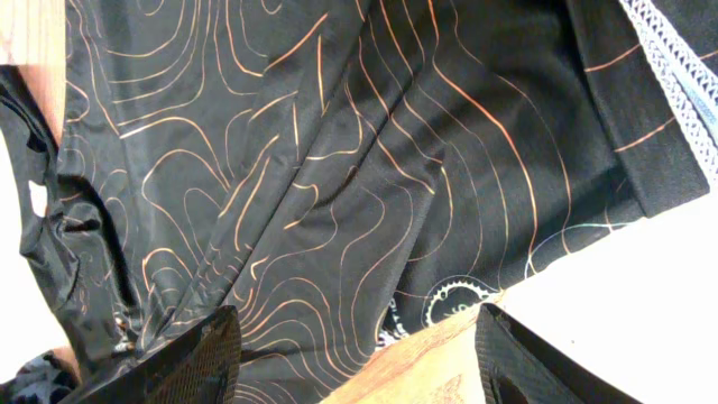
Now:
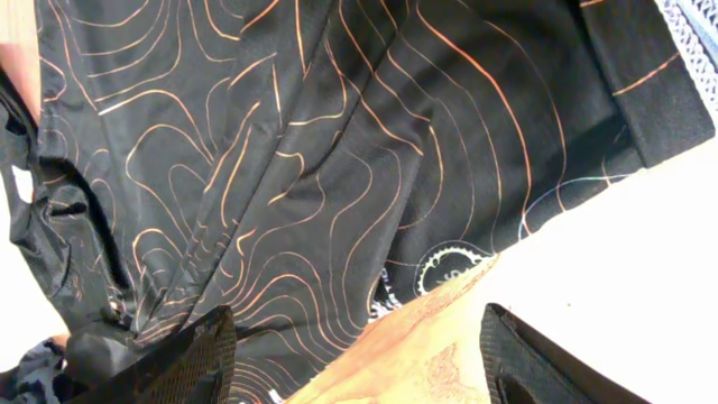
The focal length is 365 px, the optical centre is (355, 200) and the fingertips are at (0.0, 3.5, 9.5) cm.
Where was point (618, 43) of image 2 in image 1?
[620, 105]
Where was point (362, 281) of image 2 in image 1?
[372, 309]
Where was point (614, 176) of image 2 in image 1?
[616, 224]
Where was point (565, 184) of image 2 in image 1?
[570, 229]
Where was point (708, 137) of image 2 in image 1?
[703, 193]
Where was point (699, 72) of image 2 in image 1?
[693, 135]
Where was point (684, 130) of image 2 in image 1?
[681, 187]
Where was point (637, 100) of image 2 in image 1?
[637, 157]
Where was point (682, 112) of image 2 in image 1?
[679, 170]
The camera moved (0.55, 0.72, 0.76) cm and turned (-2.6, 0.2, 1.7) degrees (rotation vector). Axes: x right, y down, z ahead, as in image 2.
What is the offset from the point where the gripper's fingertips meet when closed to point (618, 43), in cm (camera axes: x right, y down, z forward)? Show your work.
Same point in image 1: (620, 105)
Lens distortion: small
Corrected for the turn = (620, 105) rotated by (2.6, -0.2, -1.7) degrees = (618, 79)
Parallax in y = 79 - 43 = 36 px
Pixels from centre = 79 - 200 = -121 px
Depth = (focal length * move down - pixels from centre * move ahead) / parallax = (365 * 0.72 - (-121) * 0.76) / 36 = (262.8 - (-91.96)) / 36 = 354.76 / 36 = 9.9 cm
Right of the camera = (x - centre x) * depth / focal length = (618 - 355) * 9.9 / 365 = 7.1 cm
Down from the camera = (y - centre y) * depth / focal length = (43 - 200) * 9.9 / 365 = -4.3 cm
Offset = (right, down, depth) - fingertips = (7.1, -4.3, 9.9) - (0.0, 3.5, 9.5) = (7.1, -7.8, 0.4) cm
Between the fingers? no
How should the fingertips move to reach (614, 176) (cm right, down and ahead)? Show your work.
Same point in image 1: (616, 224)
Lens distortion: small
Corrected for the turn = (616, 224) rotated by (2.6, -0.2, -1.7) degrees = (614, 200)
Parallax in y = 200 - 176 = 24 px
Pixels from centre = 200 - 200 = 0 px
Depth = (focal length * move down - pixels from centre * move ahead) / parallax = (365 * 0.72 - 0 * 0.76) / 24 = (262.8 - 0) / 24 = 262.8 / 24 = 11.0 cm
Right of the camera = (x - centre x) * depth / focal length = (614 - 355) * 11.0 / 365 = 7.8 cm
Down from the camera = (y - centre y) * depth / focal length = (176 - 200) * 11.0 / 365 = -0.7 cm
Offset = (right, down, depth) - fingertips = (7.8, -0.7, 11.0) - (0.0, 3.5, 9.5) = (7.8, -4.2, 1.5) cm
Between the fingers? no
